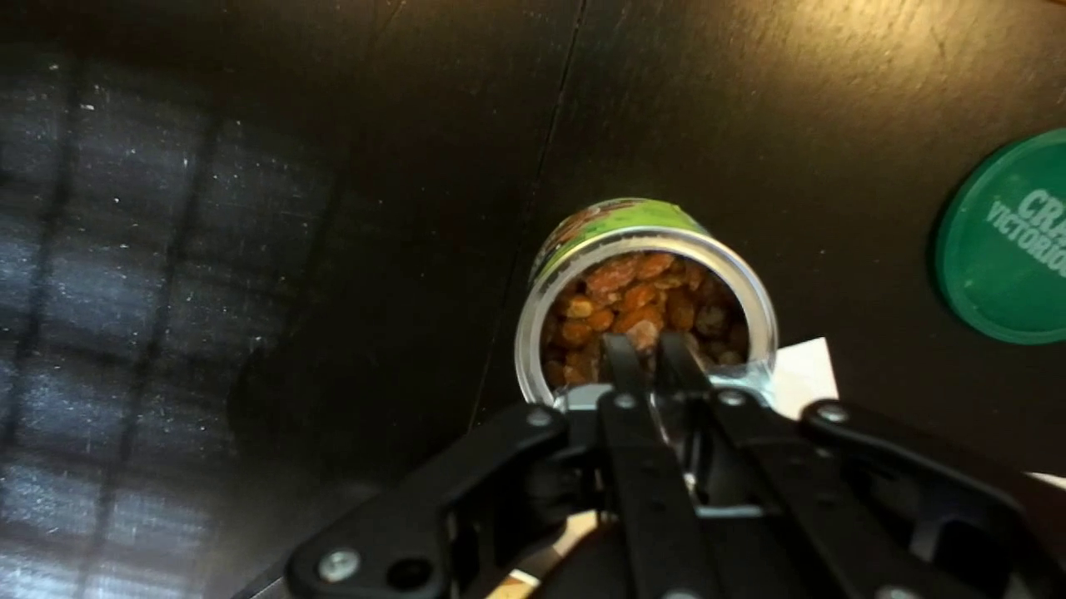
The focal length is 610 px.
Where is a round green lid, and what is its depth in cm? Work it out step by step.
Position in the image: (1001, 242)
Opposite edges: (1001, 150), (1001, 339)
Size in pixels = 339 - 150 = 189 px
True size ≈ 7.7 cm
Depth = focal length · true size / size in pixels = 610 · 7.7 / 189 = 24.9 cm
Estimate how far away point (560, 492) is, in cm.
12.2
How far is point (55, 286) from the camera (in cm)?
27.0
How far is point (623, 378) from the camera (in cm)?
14.0
